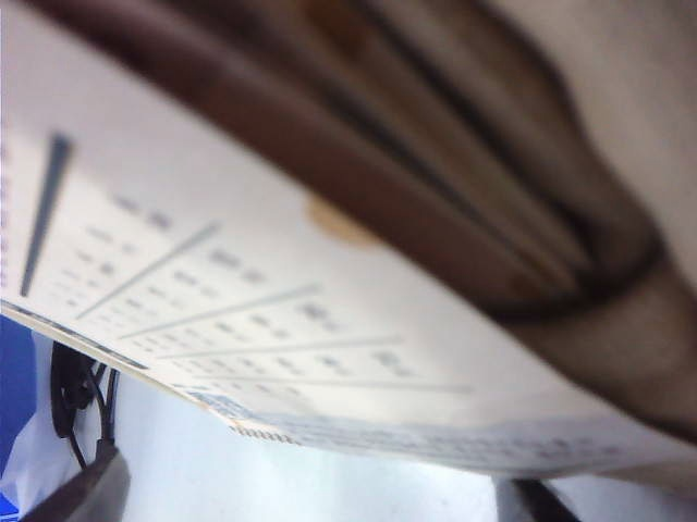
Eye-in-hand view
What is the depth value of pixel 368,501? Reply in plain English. 16.0cm or so.
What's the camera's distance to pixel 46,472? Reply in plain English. It's about 41.7cm away.
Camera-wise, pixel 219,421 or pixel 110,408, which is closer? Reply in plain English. The nearer one is pixel 219,421.
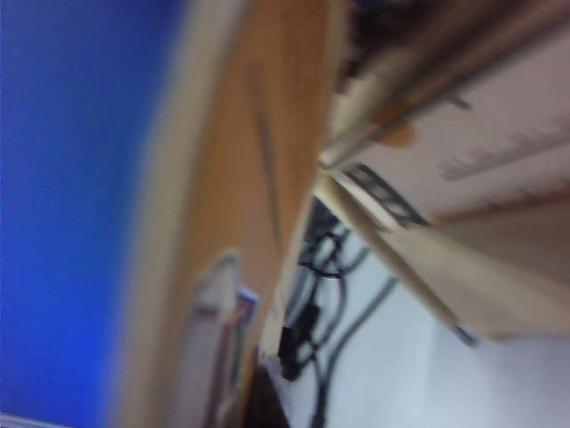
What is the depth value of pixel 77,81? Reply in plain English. 42.4cm or so.
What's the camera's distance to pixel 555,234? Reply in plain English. It's about 13.3cm away.
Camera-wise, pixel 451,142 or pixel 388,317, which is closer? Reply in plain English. The nearer one is pixel 451,142.
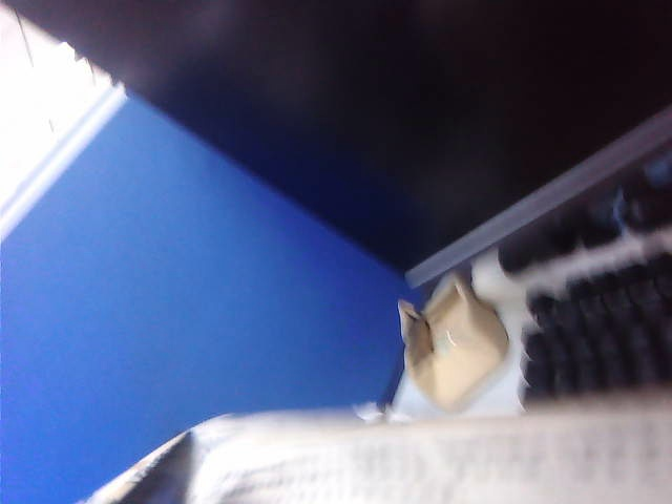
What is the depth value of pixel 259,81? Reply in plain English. 23.6cm or so.
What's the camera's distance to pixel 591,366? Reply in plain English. It's about 29.5cm away.
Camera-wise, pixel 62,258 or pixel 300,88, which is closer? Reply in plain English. The nearer one is pixel 300,88.
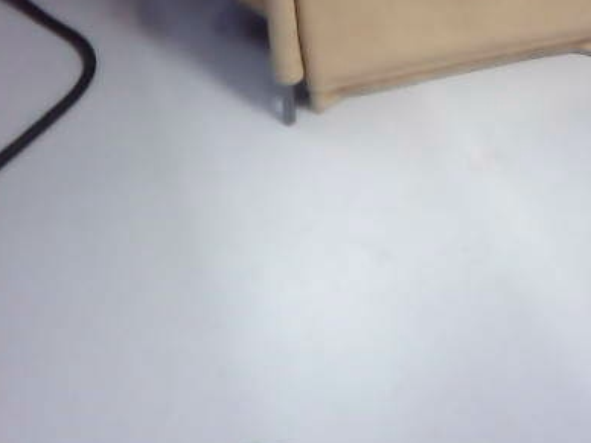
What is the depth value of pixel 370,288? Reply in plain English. 23.0cm or so.
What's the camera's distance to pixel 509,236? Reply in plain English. It's about 25.3cm away.
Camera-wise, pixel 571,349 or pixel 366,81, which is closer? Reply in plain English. The nearer one is pixel 571,349.
